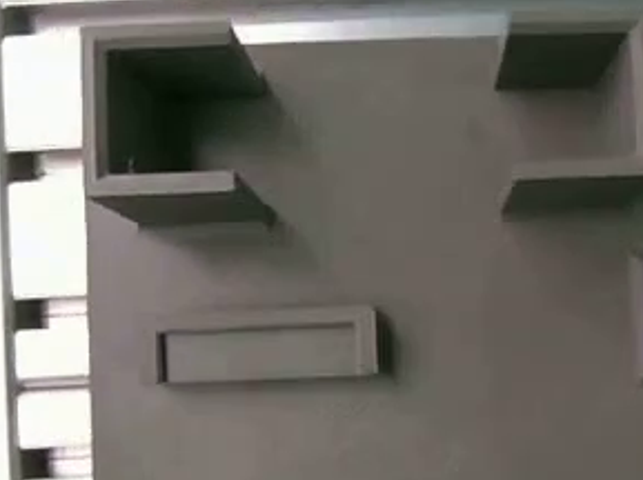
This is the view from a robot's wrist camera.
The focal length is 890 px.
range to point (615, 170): 19 cm.
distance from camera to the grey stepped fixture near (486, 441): 22 cm.
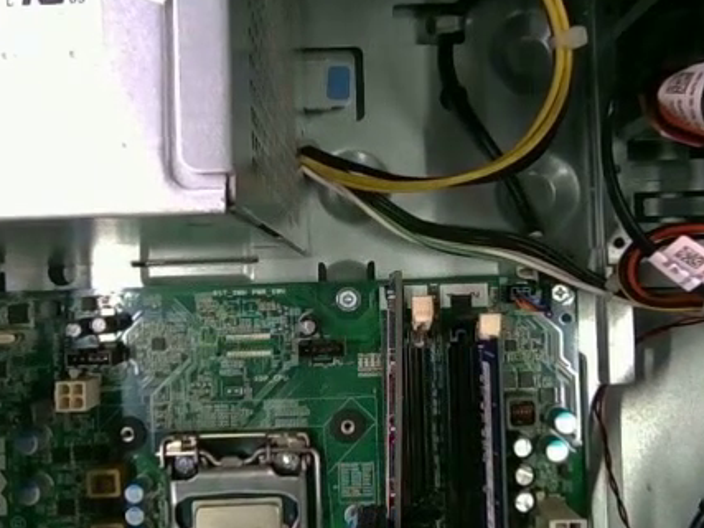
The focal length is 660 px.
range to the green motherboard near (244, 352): 22 cm.
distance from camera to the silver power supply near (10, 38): 8 cm.
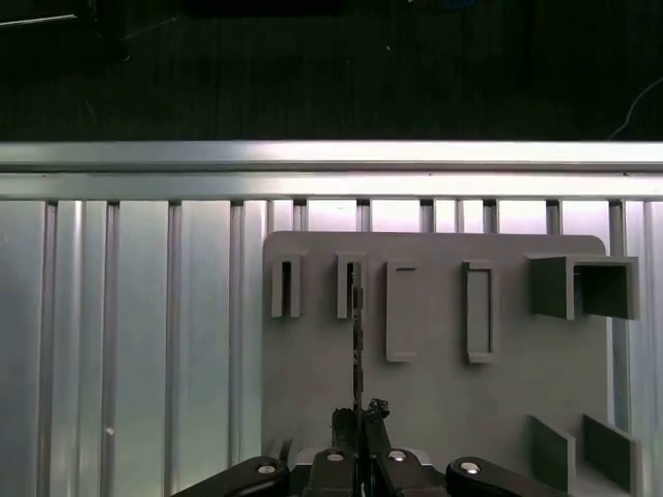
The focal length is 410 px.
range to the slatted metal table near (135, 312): 25 cm.
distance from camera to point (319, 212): 26 cm.
